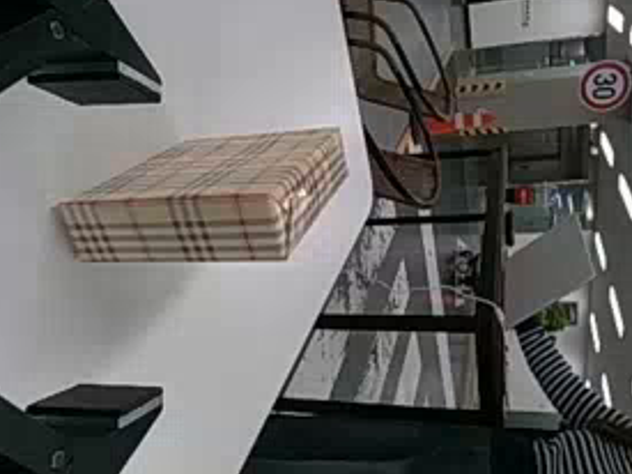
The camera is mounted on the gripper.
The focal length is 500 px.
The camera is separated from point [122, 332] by 277mm.
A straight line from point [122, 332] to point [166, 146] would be 111mm long.
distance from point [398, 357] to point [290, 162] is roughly 4044mm
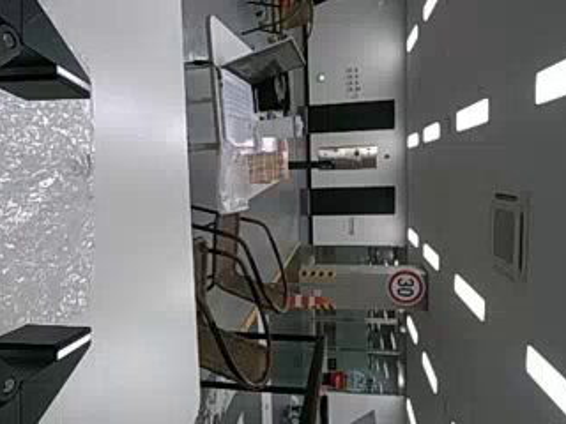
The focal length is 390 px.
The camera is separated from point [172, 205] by 595mm.
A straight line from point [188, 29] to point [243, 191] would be 2026mm long.
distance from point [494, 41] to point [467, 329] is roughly 3647mm
